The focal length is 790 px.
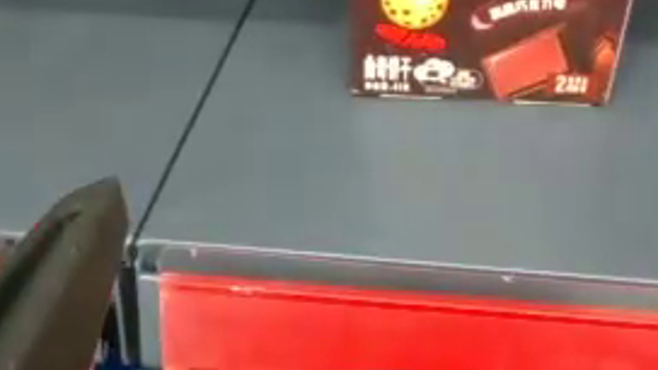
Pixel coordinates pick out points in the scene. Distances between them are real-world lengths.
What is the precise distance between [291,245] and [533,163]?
0.283 feet

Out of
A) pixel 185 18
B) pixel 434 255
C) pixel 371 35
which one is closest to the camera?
pixel 434 255

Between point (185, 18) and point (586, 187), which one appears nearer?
point (586, 187)

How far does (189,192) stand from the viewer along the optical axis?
0.825 feet

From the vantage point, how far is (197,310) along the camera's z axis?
0.228 metres

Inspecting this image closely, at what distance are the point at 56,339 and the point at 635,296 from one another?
0.166 m

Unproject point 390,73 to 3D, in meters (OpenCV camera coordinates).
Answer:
(0.023, -0.039, 0.284)

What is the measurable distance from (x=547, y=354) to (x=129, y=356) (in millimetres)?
125

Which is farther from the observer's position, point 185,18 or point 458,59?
point 185,18

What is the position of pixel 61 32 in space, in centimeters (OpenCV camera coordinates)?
(-11.0, -6.3, 33.7)

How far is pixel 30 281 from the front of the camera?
0.099 m

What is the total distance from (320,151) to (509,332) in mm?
90

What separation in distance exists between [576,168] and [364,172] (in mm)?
70

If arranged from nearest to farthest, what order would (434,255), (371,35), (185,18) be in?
(434,255)
(371,35)
(185,18)

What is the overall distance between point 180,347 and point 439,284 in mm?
78

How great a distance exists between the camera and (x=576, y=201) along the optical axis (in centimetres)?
24.0

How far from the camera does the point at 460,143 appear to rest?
0.874 ft

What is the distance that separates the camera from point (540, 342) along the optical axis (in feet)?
0.699

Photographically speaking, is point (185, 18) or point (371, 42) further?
point (185, 18)

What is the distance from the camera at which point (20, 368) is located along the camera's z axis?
0.284 ft

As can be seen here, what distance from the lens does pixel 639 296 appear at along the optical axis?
212 mm

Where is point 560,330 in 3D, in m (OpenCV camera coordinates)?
(0.064, 0.040, 0.211)

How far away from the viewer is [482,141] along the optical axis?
0.267 meters
